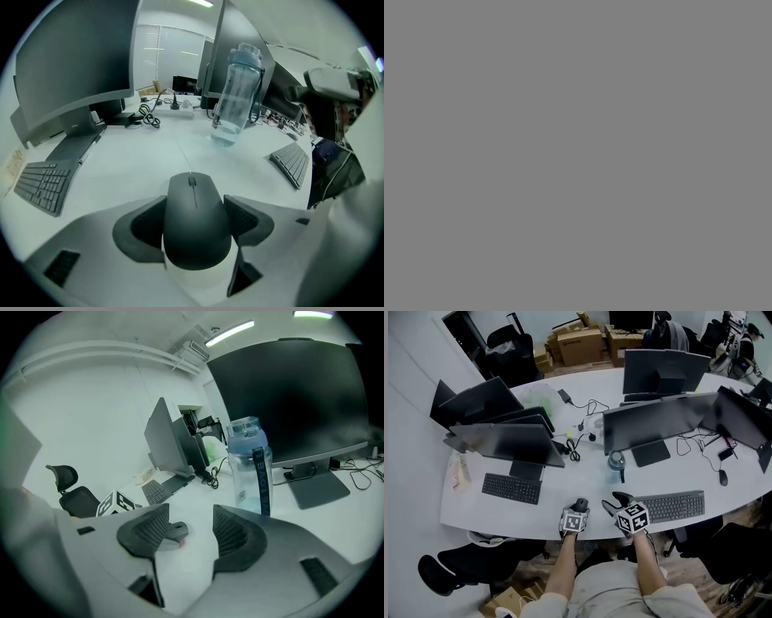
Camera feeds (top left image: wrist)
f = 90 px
Seen from the camera, pixel (163, 99) lies at a depth of 61.0 cm.
Seen from the camera, the bench near (149, 158) lies at a depth of 18.4 cm.
Seen from the camera, the mouse near (196, 226) lies at a depth of 7.6 cm.
Seen from the camera, pixel (267, 180) lies at a depth of 17.7 cm.
Seen from the camera, pixel (179, 165) lies at a depth of 18.1 cm.
Seen from the camera, pixel (157, 96) lies at a depth of 70.0 cm.
The range from the camera to pixel (184, 193) is 10.6 cm.
Measured from the camera, the closer of pixel (267, 124) and pixel (266, 148) is pixel (266, 148).
